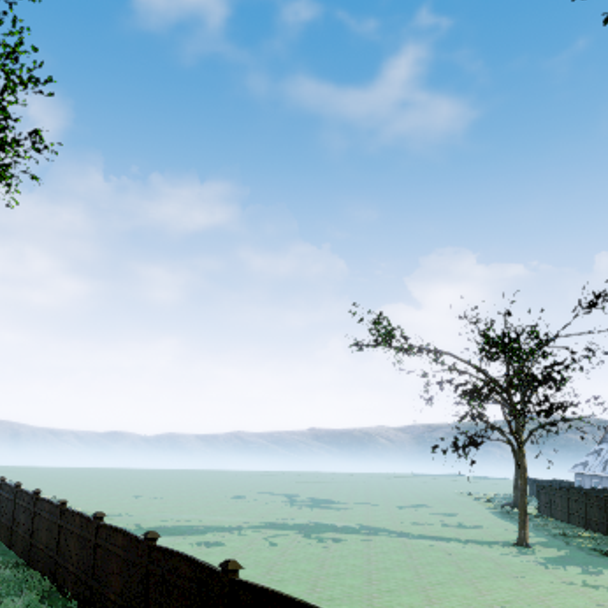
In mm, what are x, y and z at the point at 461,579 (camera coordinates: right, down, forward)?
(5701, 10250, 20571)

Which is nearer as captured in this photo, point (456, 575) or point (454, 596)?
point (454, 596)

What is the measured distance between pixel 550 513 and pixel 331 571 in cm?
3171

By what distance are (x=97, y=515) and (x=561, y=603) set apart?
14.7 meters

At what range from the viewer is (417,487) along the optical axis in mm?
79779

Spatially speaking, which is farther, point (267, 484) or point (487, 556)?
point (267, 484)

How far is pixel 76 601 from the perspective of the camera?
45.9ft

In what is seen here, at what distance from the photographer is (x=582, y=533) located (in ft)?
119

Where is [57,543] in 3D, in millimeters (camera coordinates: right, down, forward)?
(-7514, 7326, 15884)

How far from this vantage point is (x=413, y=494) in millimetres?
64819

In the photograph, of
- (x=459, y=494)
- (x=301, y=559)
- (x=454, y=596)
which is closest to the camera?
(x=454, y=596)

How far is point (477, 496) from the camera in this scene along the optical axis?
6472cm

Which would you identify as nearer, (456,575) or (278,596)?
(278,596)

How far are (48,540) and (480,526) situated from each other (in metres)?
30.4

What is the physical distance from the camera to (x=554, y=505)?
147 feet

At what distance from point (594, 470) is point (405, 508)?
24.7 metres

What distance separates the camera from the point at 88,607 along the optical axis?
13128 mm

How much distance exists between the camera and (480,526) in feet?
126

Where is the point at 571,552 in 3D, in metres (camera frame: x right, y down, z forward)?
(13.42, 12.79, 28.92)

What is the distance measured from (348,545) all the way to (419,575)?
618 cm

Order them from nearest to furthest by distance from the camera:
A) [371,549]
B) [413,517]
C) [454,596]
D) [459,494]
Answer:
1. [454,596]
2. [371,549]
3. [413,517]
4. [459,494]

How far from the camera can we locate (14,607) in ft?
44.2

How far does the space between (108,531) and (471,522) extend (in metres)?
33.2
